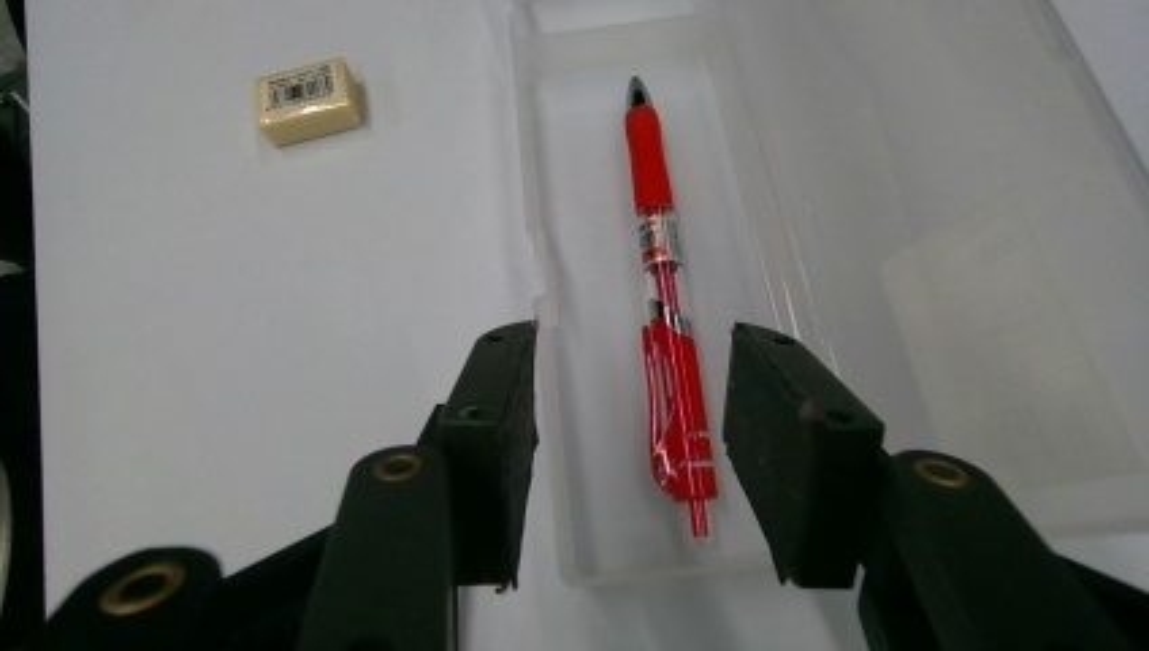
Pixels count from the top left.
[request] In a list sorted by increasing x-coordinate, would an object exactly at the image centre come before or after the rectangular barcode-labelled eraser?
[reply] After
[request] After turning this image 90 degrees to the left, is the rectangular barcode-labelled eraser in the top or bottom half?
[reply] Bottom
